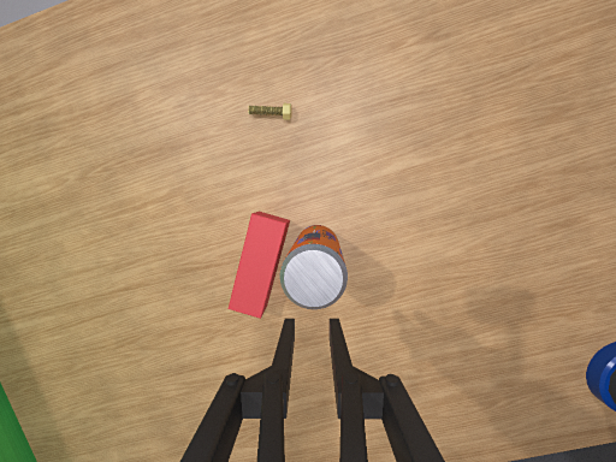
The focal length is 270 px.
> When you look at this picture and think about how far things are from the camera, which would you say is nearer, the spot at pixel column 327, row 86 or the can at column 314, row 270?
the can at column 314, row 270
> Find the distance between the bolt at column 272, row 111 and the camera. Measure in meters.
0.312 m
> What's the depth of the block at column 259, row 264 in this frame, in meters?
0.309 m
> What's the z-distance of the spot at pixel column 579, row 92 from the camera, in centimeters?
30.1 cm
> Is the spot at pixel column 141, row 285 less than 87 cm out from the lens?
yes
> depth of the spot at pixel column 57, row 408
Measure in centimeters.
39.8 cm
